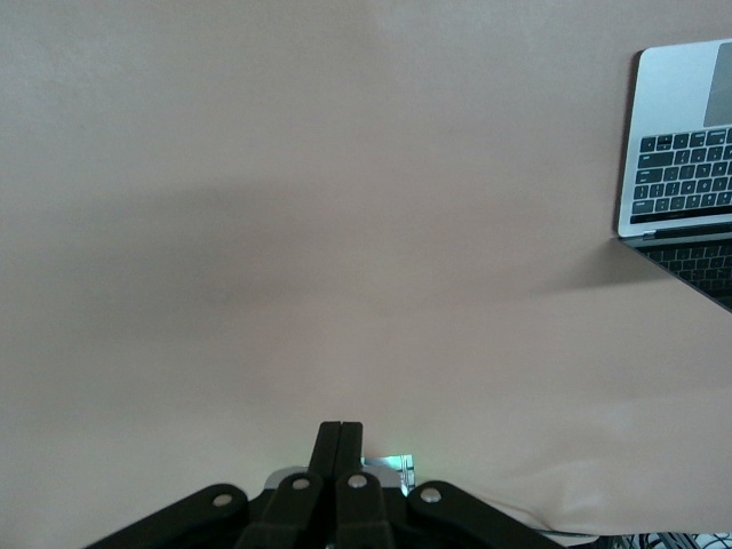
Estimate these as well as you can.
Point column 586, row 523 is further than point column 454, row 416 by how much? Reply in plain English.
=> That's about 0.11 m.
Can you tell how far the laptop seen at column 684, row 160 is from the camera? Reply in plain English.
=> It's 0.51 m away.
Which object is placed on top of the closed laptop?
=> None; the laptop is open.
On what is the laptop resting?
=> The laptop is resting on a plain, pale surface.
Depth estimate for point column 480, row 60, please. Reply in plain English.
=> The camera is 0.47 m from point column 480, row 60.
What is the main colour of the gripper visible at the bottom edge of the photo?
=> The gripper is mainly black.
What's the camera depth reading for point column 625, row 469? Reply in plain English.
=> Maybe 0.71 m.
